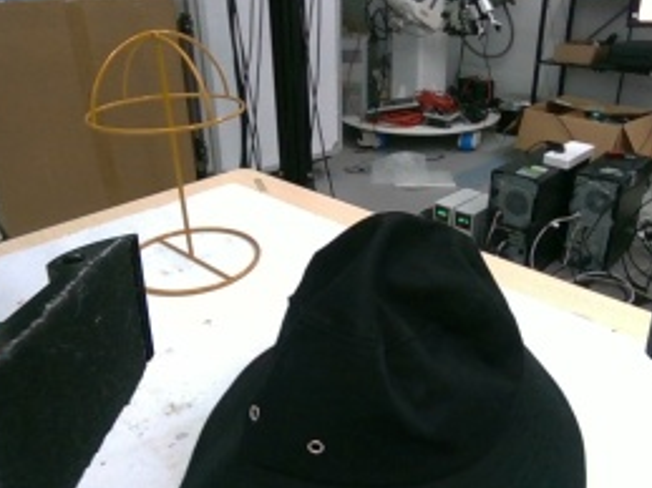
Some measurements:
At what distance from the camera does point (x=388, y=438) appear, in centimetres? 28.5cm
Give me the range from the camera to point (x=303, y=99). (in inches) 66.2in
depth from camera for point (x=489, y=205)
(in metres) 1.819m
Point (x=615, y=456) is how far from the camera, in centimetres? 37.3cm
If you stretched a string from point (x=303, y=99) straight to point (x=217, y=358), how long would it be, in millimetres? 1317mm
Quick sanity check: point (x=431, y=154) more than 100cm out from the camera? yes
